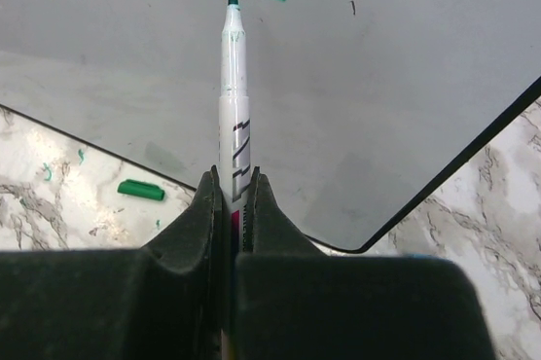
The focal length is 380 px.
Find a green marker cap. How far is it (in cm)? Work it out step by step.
Location: (129, 187)
Edge pixels: (119, 185), (163, 194)
Size in the image = sqrt((163 - 119)^2 + (194 - 185)^2) = 45 px
Actual size ≈ 4.2 cm
Distance = focal length * actual size / size in the image = 380 * 4.2 / 45 = 35.5 cm
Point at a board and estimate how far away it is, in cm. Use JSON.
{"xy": [402, 18], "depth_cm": 14.9}
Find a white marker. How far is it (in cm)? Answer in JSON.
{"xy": [233, 94], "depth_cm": 12.1}
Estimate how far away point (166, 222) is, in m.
0.352
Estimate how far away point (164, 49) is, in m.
0.218
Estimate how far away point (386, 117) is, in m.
0.193
